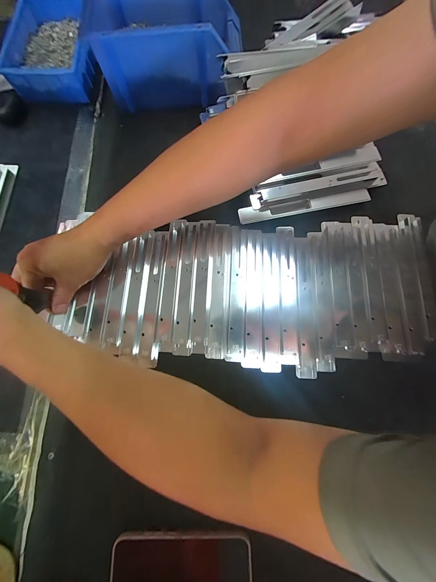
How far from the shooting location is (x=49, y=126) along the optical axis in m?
0.411

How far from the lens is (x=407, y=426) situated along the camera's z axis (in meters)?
0.299

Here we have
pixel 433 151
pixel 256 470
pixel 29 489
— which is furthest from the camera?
pixel 433 151

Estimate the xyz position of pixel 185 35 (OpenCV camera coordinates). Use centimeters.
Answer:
(-4.6, -36.4, 31.9)

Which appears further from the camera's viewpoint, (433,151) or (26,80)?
(26,80)

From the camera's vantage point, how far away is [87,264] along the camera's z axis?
285mm

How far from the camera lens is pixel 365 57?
17.2 cm

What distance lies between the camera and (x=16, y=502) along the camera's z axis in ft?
0.943

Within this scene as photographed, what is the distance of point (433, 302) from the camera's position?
0.321 metres

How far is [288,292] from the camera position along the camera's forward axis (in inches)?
12.95

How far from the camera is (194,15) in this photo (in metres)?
0.399

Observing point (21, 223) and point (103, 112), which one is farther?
point (103, 112)

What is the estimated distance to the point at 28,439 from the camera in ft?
0.987

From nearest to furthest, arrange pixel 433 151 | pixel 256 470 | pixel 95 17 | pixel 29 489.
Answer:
pixel 256 470, pixel 29 489, pixel 433 151, pixel 95 17

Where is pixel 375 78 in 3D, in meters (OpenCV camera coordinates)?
(0.121, -0.164, 0.173)

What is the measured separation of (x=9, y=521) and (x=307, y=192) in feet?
1.986

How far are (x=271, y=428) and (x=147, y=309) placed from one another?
0.218 meters

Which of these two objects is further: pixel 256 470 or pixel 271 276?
pixel 271 276

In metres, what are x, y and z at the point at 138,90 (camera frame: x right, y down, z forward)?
(-0.137, -0.343, 0.384)

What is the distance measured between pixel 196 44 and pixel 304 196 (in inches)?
10.74

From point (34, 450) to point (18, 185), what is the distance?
0.416 m

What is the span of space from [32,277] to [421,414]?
0.531 m

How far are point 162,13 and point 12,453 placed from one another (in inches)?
28.59
